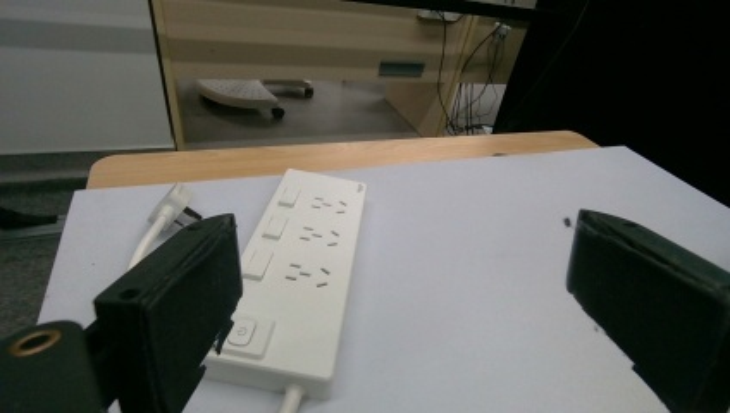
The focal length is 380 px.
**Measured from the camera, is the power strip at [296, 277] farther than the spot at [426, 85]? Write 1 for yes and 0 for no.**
0

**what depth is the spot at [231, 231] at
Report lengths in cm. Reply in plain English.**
The spot at [231, 231] lies at roughly 8.6 centimeters from the camera.

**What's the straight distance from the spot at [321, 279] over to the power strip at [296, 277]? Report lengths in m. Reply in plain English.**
distance from the spot at [321, 279] to the power strip at [296, 277] is roughly 0.018 meters

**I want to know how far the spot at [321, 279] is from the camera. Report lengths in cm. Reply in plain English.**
The depth of the spot at [321, 279] is 28.1 centimeters.

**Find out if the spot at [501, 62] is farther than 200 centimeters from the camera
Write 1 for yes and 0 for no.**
0

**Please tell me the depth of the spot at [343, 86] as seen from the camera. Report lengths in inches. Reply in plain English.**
Measured from the camera, the spot at [343, 86] is 94.2 inches away.

